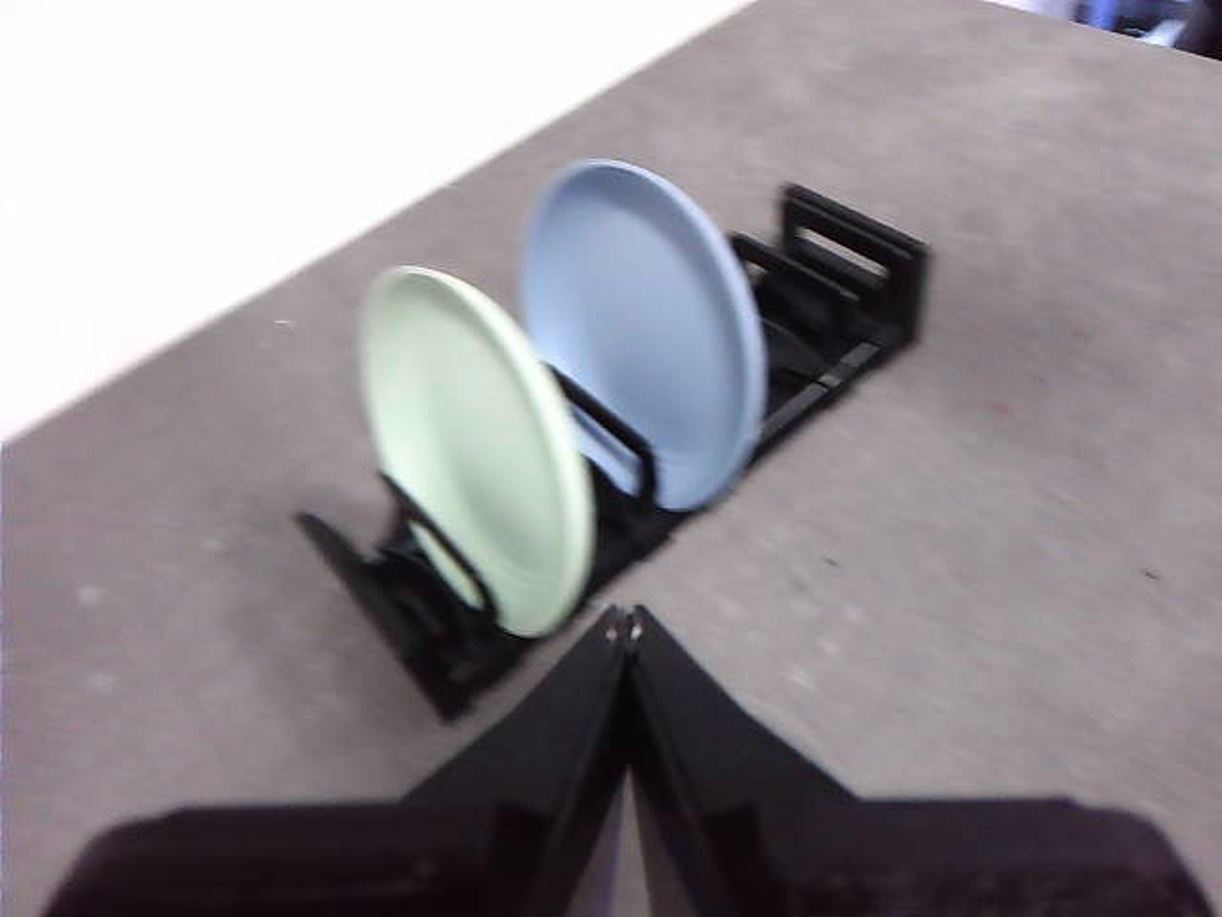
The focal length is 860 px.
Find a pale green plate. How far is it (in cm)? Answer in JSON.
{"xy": [468, 415], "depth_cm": 48.3}
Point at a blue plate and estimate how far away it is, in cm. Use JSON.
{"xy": [638, 304], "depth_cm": 51.2}
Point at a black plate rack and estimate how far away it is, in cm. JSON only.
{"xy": [867, 272], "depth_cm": 58.2}
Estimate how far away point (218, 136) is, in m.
0.66
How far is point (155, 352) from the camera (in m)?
0.71
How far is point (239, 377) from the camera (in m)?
0.67
